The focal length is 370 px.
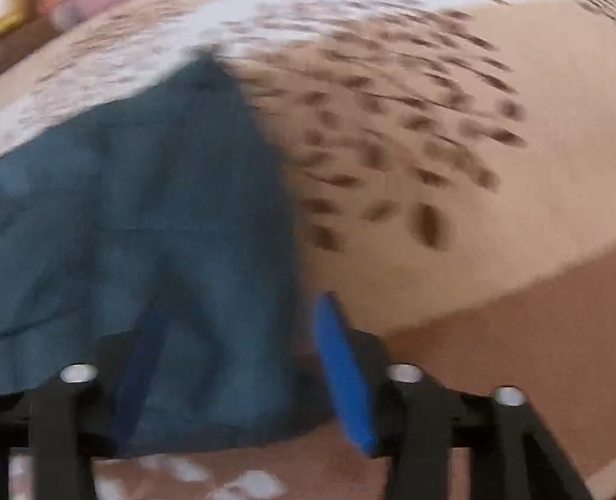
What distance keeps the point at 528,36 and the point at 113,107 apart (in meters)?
0.451

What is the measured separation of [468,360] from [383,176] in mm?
143

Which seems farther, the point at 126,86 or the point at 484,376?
the point at 126,86

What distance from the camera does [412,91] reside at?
0.307 m

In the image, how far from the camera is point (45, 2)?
2.220 feet

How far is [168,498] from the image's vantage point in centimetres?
18.6

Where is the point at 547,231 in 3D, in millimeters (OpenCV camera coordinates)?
(168, -7, 220)

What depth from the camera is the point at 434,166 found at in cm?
26.4

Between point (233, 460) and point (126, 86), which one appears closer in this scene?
point (233, 460)

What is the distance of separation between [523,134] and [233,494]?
0.330 m

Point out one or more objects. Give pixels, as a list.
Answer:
- jacket [96,234]

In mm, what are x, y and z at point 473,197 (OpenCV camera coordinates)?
(119, -34, 245)

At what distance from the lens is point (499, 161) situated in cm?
25.4

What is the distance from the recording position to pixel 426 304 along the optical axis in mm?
217

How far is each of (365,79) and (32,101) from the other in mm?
604

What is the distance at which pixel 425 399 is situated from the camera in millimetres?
75

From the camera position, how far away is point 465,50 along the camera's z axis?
1.064 ft

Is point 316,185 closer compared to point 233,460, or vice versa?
point 233,460
